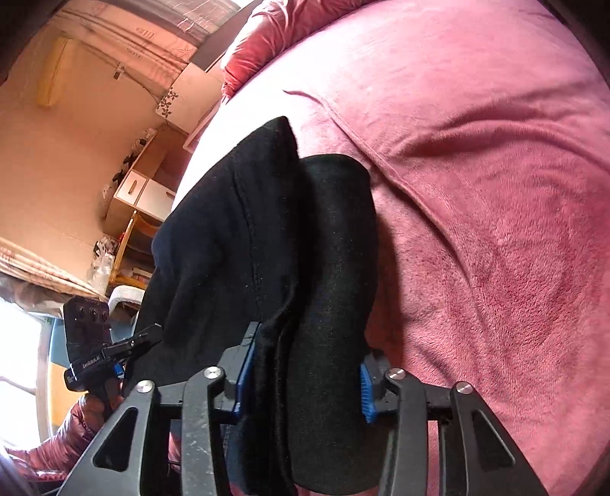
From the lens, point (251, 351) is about 0.090 m away.
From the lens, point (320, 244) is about 0.107 m away.
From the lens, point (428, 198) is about 0.123 m away.
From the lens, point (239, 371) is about 0.076 m away.
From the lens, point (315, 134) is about 0.205 m away.
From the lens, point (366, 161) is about 0.161 m away.
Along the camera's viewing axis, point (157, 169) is 1.607 m out.
